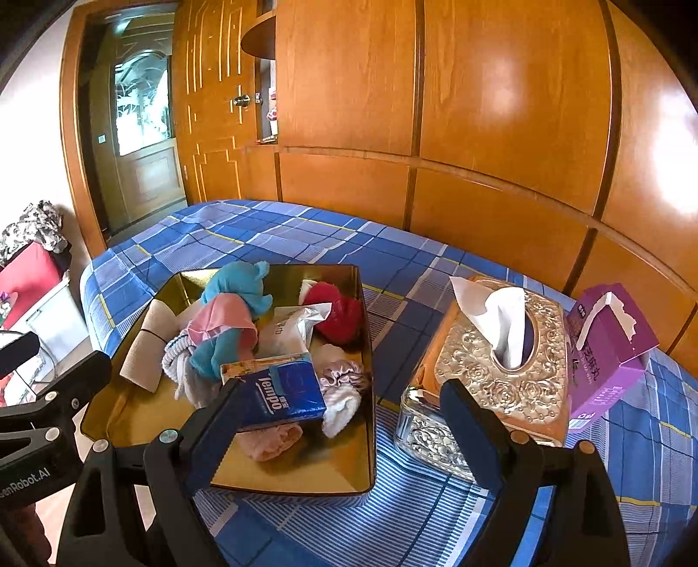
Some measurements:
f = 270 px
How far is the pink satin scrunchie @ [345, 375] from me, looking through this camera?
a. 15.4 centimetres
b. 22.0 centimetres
b. 22.0 centimetres
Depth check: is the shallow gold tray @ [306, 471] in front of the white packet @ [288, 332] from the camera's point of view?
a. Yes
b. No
a. Yes
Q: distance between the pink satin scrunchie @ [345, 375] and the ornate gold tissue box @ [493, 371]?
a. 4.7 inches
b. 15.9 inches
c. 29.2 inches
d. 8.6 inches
a. 4.7 inches
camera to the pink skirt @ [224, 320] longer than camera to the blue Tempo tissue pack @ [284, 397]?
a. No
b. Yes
b. Yes
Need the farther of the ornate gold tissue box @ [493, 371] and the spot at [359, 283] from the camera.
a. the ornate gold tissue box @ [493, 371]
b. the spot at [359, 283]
b. the spot at [359, 283]
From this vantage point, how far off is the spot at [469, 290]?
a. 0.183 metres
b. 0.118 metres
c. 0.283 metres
a. 0.183 metres
